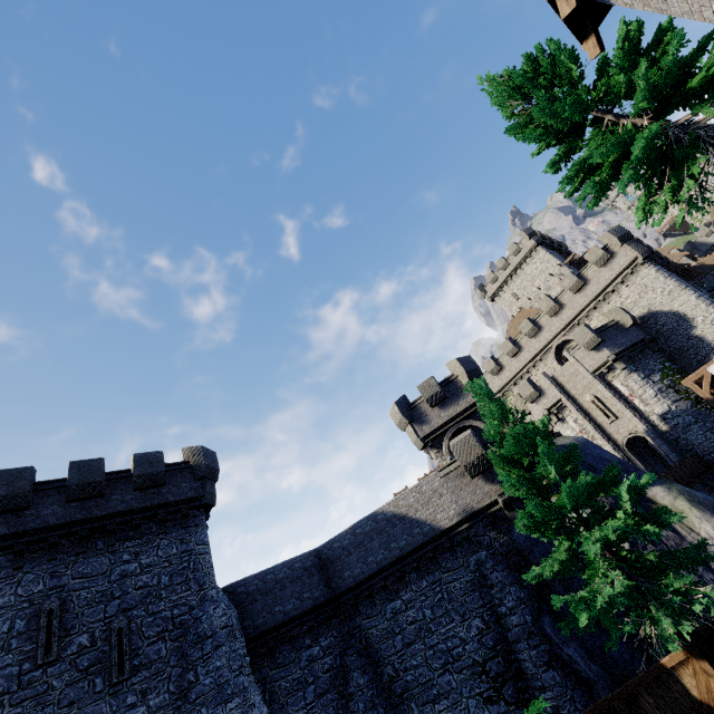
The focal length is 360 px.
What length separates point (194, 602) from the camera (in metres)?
15.6

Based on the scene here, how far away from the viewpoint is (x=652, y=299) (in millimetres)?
30422

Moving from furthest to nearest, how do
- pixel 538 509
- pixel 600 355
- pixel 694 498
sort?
pixel 600 355
pixel 694 498
pixel 538 509

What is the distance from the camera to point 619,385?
2856 cm

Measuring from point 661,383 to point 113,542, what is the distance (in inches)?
1433

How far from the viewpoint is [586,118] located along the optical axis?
12.3 metres

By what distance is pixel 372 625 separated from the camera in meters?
18.0

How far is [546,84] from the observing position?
12523 mm

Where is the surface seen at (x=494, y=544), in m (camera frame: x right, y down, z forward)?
(6.47, 8.83, 16.77)

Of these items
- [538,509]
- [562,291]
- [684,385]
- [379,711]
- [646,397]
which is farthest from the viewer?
[562,291]

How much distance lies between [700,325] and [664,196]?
25.4 meters

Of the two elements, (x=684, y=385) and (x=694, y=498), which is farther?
(x=684, y=385)

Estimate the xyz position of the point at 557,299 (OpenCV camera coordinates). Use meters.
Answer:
(20.30, -5.82, 36.19)

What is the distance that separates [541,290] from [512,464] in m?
43.9

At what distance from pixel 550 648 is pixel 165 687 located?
48.0ft

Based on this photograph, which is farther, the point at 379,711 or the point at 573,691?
the point at 379,711

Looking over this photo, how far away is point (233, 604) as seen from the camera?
17781 millimetres

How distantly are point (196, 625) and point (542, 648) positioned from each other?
13.9m

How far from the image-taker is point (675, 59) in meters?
9.17

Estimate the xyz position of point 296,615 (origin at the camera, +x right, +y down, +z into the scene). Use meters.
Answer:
(-3.06, 12.99, 17.95)

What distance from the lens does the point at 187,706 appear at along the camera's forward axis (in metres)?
13.2

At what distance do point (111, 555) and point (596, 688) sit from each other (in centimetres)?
1932

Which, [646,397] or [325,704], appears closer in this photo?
[325,704]
